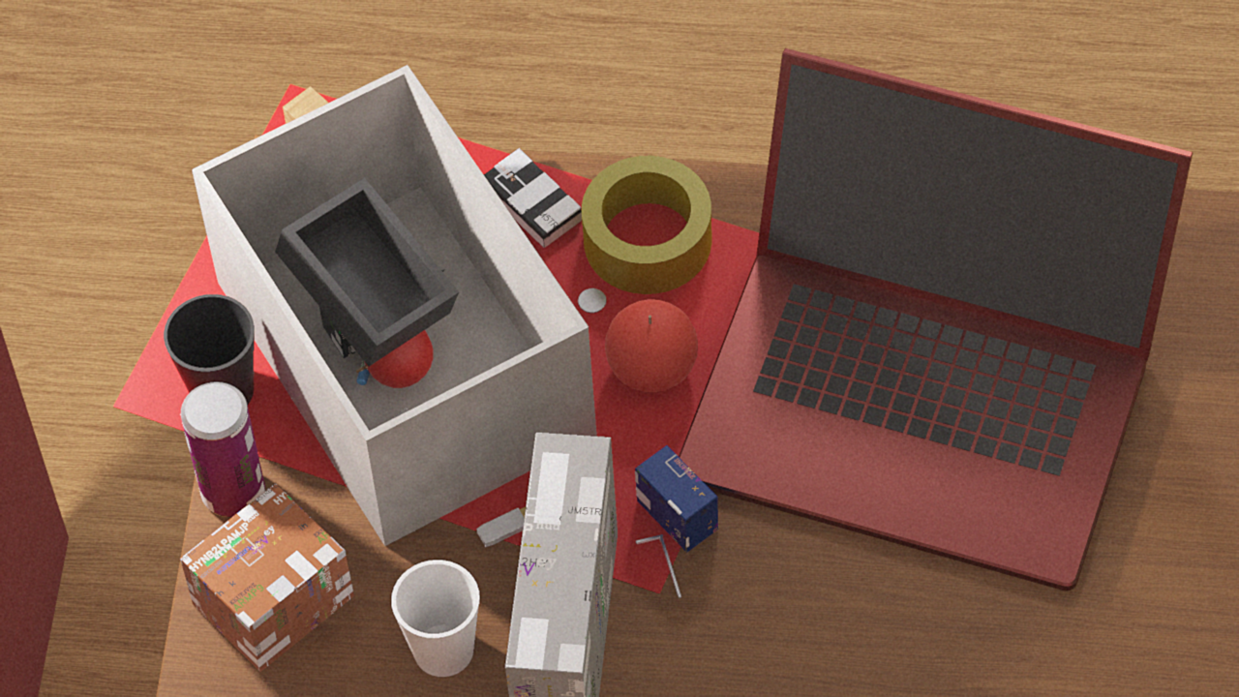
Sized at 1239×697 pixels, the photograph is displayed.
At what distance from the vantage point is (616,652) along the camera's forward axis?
10.068ft

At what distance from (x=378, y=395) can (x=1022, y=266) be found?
546 mm

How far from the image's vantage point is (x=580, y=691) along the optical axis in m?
2.911

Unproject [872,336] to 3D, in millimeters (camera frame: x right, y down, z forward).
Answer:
(212, -10, 3201)

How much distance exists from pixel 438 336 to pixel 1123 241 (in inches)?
22.79

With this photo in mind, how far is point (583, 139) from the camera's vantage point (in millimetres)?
4294

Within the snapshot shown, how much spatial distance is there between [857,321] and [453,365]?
34.0 cm

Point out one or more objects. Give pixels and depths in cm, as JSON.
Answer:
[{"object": "laptop", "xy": [940, 319], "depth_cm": 320.8}, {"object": "tray", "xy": [366, 271], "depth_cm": 317.2}]

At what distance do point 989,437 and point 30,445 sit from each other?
113.6 centimetres

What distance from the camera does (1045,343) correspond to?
10.475 feet

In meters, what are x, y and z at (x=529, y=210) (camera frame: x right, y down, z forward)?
(-0.076, -0.118, 3.271)

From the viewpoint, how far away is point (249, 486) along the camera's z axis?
3114 mm

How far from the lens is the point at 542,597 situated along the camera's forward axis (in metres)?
2.919

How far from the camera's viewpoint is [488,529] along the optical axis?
312.3 cm

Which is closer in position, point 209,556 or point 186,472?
point 209,556

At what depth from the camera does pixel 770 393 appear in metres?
3.175

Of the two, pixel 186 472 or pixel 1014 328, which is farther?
pixel 186 472
